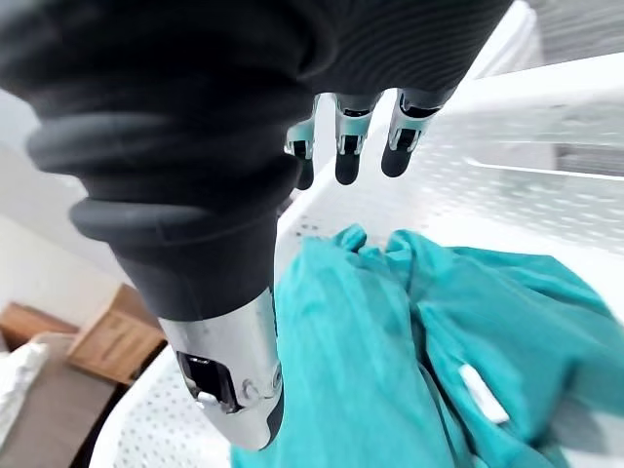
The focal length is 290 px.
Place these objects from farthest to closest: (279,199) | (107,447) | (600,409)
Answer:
1. (107,447)
2. (600,409)
3. (279,199)

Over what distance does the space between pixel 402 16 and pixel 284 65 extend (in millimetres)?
29

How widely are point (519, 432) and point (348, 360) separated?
96 mm

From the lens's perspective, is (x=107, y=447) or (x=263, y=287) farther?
(x=107, y=447)

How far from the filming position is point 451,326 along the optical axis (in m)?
0.182

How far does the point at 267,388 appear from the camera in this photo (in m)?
0.078

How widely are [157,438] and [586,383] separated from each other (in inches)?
12.59

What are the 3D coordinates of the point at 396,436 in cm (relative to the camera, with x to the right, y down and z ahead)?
(4.9, 10.4, 15.9)

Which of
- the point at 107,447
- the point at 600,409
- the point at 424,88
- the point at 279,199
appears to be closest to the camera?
the point at 279,199

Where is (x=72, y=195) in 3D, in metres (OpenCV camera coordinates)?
(-0.865, -0.183, 1.093)

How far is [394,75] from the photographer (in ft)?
0.256

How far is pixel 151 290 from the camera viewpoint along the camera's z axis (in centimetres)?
6.0

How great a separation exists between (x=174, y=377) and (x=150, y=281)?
0.257m

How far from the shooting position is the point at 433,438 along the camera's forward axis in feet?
0.514

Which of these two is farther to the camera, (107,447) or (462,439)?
(107,447)

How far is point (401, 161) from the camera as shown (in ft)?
0.531

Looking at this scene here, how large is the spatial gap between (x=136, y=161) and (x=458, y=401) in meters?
0.196

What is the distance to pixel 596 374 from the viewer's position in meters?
0.144

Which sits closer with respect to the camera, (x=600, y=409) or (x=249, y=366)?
(x=249, y=366)

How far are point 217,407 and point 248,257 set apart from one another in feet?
0.134

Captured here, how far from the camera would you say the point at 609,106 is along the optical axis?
0.432 ft

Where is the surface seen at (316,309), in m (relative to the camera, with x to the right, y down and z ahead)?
(0.009, 0.050, 0.228)

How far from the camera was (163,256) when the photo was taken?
2.15 inches
